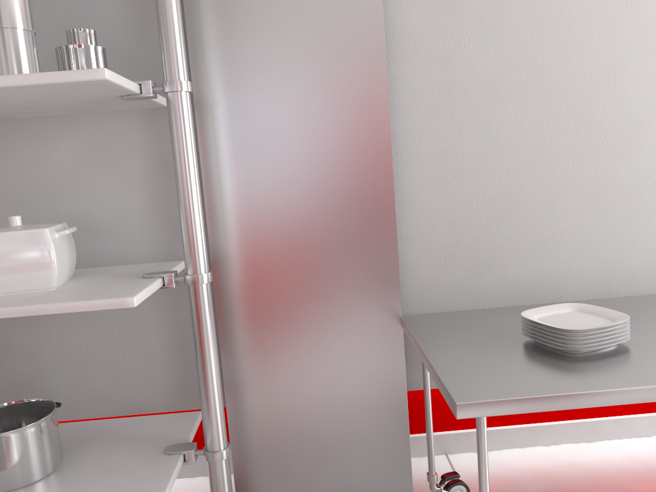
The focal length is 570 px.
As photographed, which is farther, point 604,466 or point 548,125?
point 604,466

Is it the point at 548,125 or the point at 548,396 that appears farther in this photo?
the point at 548,125

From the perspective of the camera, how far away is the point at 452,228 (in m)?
1.89

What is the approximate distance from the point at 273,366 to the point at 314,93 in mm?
881

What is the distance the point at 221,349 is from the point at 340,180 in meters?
0.67

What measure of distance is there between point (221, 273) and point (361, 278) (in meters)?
0.45

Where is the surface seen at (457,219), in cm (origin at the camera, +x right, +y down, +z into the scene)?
(43, -9, 189)

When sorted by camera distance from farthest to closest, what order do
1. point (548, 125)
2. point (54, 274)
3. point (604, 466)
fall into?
point (604, 466), point (548, 125), point (54, 274)

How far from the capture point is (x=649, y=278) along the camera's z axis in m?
1.94

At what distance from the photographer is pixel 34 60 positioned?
1.33 metres

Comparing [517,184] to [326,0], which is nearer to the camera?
[326,0]

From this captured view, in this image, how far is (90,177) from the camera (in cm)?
183

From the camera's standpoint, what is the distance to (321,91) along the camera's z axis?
5.74 feet

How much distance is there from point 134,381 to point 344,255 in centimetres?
83

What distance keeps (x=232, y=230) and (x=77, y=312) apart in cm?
60

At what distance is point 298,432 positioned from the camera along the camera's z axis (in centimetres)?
189

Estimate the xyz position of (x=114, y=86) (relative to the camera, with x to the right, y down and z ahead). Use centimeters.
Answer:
(-50, -37, 134)

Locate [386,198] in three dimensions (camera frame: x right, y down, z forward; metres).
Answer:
(0.19, -0.15, 1.80)

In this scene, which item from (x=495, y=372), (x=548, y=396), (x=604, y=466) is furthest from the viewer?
(x=604, y=466)

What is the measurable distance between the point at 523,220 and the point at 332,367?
2.63ft

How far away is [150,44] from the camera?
178 cm

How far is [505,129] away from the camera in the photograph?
72.9 inches

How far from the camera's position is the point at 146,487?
1446 millimetres
